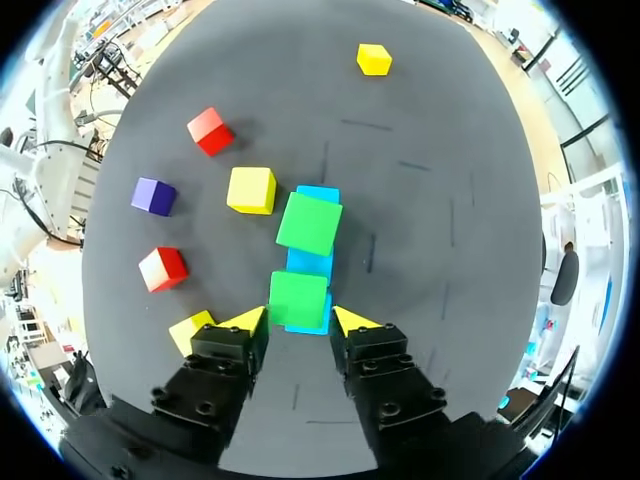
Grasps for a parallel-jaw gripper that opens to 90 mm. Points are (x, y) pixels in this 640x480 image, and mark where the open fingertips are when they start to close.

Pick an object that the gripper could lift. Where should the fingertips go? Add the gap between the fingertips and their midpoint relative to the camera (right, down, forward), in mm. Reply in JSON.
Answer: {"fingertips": [[192, 151], [235, 120]], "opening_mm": 52, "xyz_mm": [-91, -95, 177]}

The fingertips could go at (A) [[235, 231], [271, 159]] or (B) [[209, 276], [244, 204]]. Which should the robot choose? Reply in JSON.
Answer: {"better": "A", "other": "finger_hits_object"}

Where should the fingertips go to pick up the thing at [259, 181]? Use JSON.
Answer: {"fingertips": [[238, 230], [270, 161]]}

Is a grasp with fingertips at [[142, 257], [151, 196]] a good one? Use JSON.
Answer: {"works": false, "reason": "finger_hits_object"}

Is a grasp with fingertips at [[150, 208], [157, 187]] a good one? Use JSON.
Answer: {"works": false, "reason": "too_narrow"}

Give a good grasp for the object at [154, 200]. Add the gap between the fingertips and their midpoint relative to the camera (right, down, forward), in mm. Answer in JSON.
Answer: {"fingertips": [[140, 211], [180, 186]], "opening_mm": 59, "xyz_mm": [-147, -34, 172]}

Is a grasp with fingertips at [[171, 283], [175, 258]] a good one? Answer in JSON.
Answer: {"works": false, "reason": "too_narrow"}

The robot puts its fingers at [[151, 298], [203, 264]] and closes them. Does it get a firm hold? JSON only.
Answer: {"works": true}

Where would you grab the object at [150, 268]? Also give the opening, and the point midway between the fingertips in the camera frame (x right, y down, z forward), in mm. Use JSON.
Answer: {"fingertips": [[146, 249], [193, 297]], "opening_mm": 74, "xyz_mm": [-129, 36, 164]}

